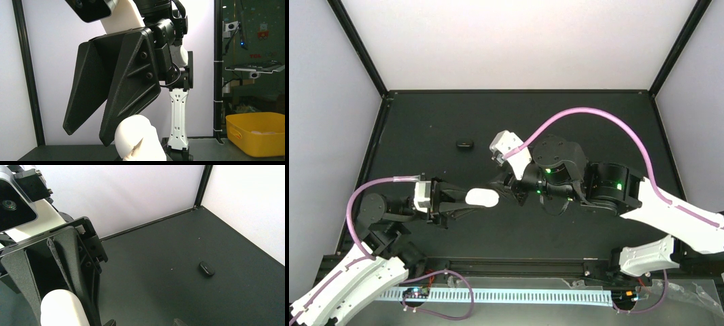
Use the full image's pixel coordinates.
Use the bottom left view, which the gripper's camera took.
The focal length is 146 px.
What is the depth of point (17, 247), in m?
0.123
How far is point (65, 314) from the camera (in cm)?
8.9
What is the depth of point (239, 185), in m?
0.637
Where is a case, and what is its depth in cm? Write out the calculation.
Pixel: (62, 307)
Edges: (40, 307), (82, 307)
Apparent span = 82 − 40 = 42 px
Real span ≈ 2.6 cm
Distance = focal length × real span / apparent span = 146 × 2.6 / 42 = 9.0 cm
